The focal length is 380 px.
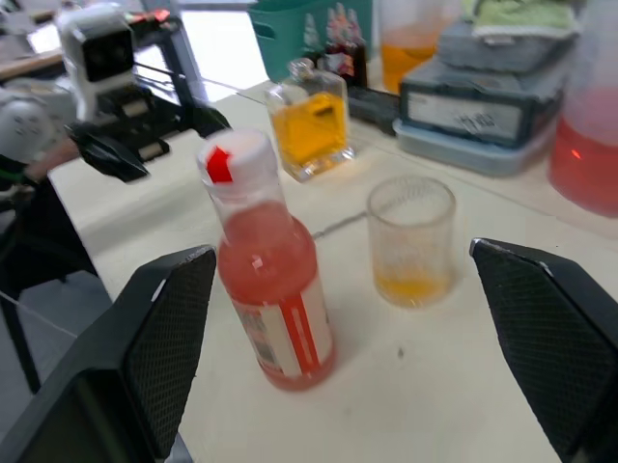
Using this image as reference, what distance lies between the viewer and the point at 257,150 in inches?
7.41

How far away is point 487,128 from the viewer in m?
0.44

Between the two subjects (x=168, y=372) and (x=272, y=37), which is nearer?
(x=168, y=372)

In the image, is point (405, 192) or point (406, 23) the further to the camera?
point (406, 23)

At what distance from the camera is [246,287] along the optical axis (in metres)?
0.22

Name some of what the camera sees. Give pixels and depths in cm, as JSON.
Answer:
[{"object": "square bottle", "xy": [311, 121], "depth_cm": 47.4}]

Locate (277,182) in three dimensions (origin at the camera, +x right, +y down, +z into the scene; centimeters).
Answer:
(-1.7, -2.4, 20.8)

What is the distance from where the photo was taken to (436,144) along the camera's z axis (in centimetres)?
47.1

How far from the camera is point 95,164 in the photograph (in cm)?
29.3

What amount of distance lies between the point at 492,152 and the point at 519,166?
3.7 cm

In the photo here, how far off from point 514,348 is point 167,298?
0.07 meters

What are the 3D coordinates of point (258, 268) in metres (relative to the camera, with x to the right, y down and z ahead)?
(-0.029, 0.023, 0.216)

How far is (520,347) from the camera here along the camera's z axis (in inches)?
3.15

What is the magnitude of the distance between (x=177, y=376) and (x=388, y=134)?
1.759 feet

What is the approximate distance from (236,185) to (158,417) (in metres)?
0.14

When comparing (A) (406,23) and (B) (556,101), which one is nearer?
(B) (556,101)

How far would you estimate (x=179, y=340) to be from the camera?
7.5 centimetres

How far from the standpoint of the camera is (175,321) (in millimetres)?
73
